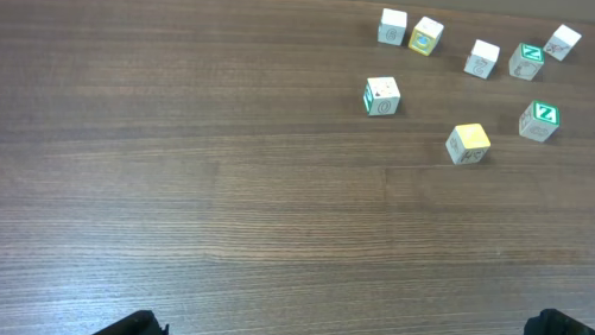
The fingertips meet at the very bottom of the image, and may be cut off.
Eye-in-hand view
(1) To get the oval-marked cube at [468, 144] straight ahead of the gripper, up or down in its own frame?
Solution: You'd move down.
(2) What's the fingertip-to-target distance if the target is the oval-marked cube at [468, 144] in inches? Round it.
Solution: About 13 in from the oval-marked cube at [468, 144].
